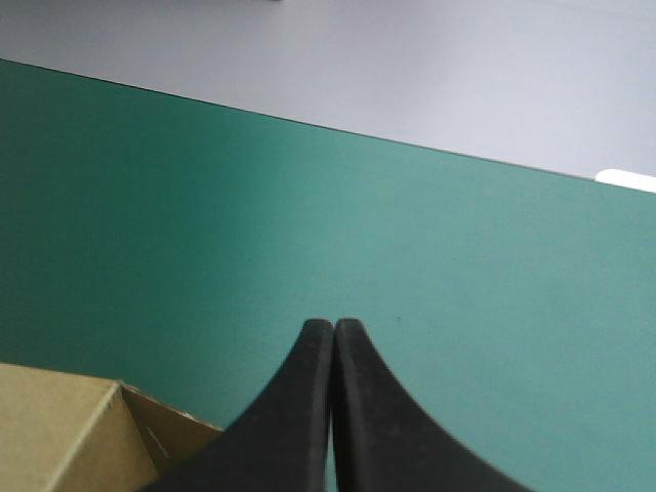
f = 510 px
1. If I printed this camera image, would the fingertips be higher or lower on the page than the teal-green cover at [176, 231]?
Lower.
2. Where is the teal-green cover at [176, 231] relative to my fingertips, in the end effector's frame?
Left 15.2 cm, down 11.4 cm, forward 36.7 cm.
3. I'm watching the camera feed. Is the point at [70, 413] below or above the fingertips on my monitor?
Below.
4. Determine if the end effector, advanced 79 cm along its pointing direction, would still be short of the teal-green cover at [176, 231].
No.
